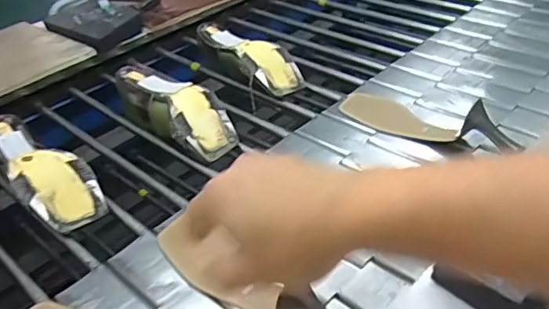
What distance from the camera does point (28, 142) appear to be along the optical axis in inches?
27.05

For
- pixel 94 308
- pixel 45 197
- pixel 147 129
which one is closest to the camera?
pixel 94 308

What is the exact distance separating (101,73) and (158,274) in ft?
1.673

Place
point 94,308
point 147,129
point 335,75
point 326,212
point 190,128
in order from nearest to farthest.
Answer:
point 326,212 → point 94,308 → point 190,128 → point 147,129 → point 335,75

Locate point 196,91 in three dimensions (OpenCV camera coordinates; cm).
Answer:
(-11.2, -9.1, 74.6)

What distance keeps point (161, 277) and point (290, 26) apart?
26.68 inches

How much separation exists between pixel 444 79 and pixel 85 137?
577 mm

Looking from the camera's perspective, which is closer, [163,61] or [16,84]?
[16,84]

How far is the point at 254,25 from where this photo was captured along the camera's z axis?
110.1cm

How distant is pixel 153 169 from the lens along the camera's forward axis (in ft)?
3.464

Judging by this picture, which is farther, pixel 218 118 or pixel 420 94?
pixel 420 94

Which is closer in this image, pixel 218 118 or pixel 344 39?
pixel 218 118

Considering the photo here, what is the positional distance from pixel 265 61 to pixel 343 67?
0.535ft

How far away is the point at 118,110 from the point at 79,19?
233mm

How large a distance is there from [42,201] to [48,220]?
0.076 feet

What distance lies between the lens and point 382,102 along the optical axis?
2.682ft

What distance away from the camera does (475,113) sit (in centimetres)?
67.4

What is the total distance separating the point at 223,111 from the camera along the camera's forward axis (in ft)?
2.427

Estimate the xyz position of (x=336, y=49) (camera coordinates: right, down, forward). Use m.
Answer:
(0.117, -0.199, 0.986)

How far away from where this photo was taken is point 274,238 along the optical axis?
29.7 cm

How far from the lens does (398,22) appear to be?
3.452ft

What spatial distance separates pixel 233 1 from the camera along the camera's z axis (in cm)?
115.9

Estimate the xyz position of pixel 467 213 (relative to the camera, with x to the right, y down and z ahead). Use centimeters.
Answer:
(9.0, 2.8, 24.3)
